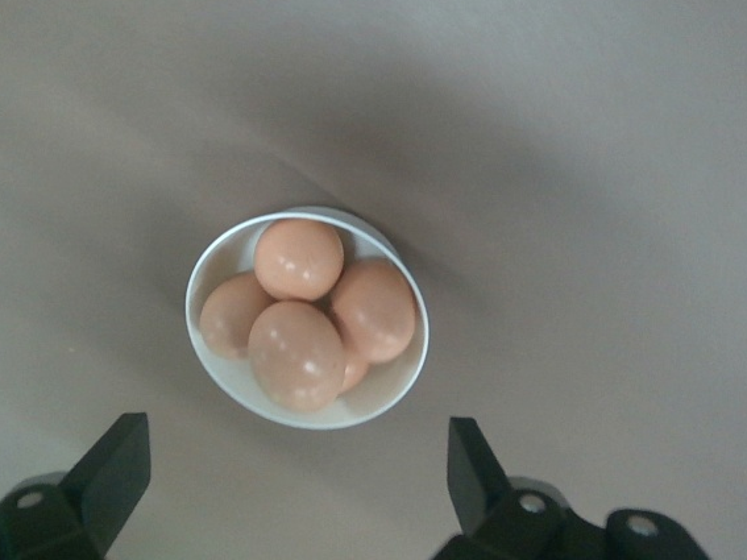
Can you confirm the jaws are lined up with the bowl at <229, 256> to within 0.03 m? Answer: No.
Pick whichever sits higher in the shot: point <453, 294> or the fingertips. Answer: In the shot, point <453, 294> appears higher than the fingertips.
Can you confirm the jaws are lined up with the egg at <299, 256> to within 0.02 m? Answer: No.
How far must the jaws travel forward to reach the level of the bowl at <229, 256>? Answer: Roughly 9.8 cm.
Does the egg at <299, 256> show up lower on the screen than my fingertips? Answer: No.
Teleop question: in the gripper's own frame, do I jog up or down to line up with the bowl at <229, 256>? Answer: It's up in the gripper's frame.
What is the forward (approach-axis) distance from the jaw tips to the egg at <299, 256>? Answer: I'd say 6.9 cm.
